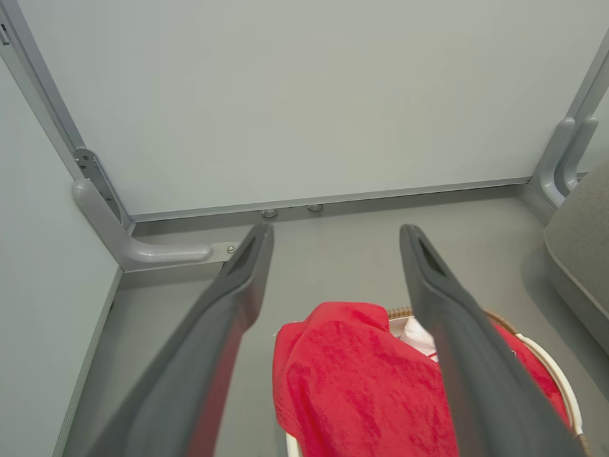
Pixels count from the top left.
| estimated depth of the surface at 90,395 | 49.7 centimetres |
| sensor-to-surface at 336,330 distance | 36.2 centimetres |
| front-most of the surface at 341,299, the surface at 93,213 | The surface at 93,213 |
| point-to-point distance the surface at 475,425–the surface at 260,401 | 48.5 centimetres |
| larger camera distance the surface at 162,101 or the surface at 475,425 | The surface at 162,101 |
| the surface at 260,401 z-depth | 47.9 centimetres |
